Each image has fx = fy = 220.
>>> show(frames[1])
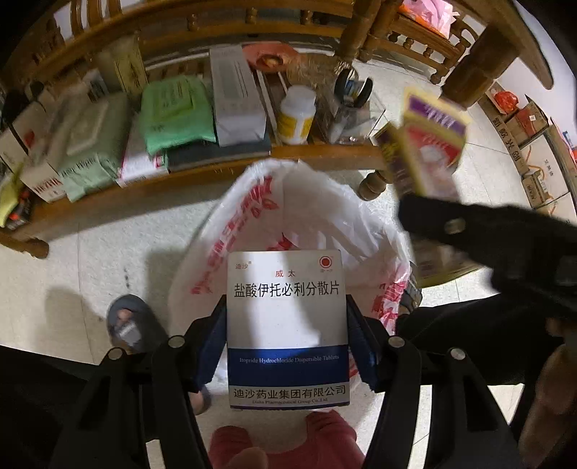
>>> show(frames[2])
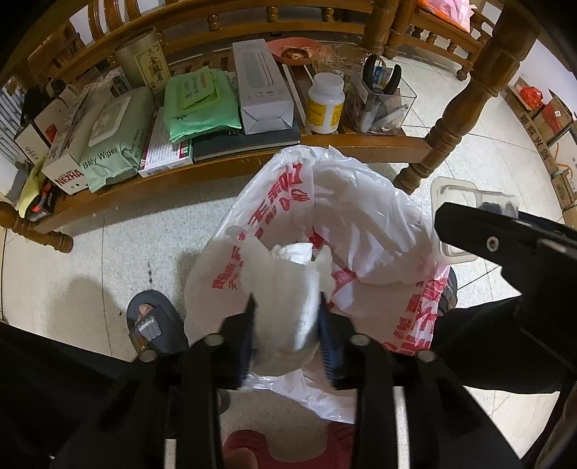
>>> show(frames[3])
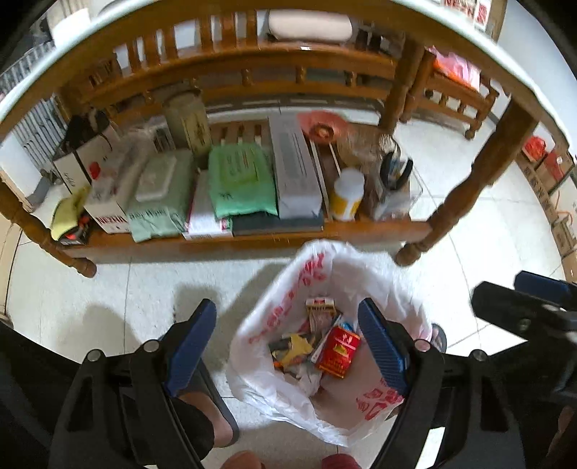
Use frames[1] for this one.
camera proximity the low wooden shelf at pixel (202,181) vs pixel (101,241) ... low wooden shelf at pixel (202,181)
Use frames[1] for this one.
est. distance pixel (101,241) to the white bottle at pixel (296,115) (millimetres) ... 496
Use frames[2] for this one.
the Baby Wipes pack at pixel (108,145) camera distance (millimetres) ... 206
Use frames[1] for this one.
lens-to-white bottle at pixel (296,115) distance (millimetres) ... 258
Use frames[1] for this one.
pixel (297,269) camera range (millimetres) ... 111
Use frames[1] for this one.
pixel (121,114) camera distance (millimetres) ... 238
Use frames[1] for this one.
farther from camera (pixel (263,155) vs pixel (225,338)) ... pixel (263,155)
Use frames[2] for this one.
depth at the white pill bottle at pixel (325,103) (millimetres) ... 237
